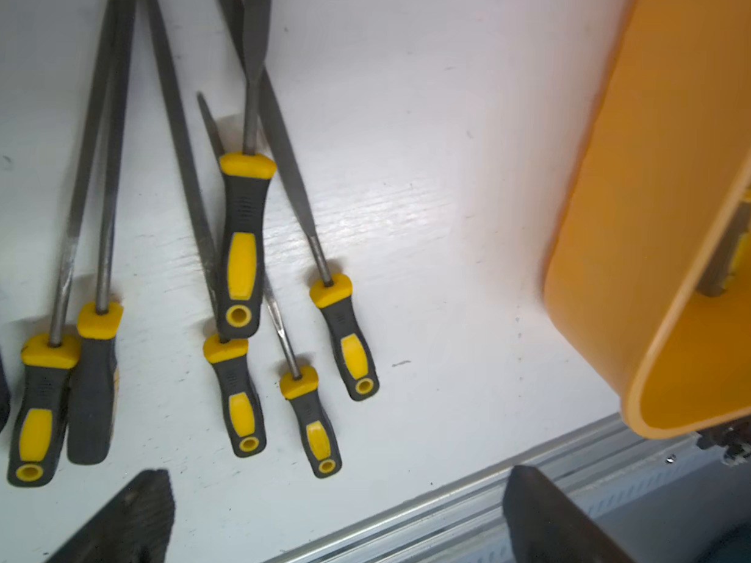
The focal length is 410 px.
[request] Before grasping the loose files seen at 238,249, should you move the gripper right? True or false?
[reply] false
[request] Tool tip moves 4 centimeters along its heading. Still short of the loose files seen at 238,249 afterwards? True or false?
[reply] true
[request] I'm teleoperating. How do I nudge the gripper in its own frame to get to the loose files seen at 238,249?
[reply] left by 3.3 centimeters / up by 3.0 centimeters / forward by 5.5 centimeters
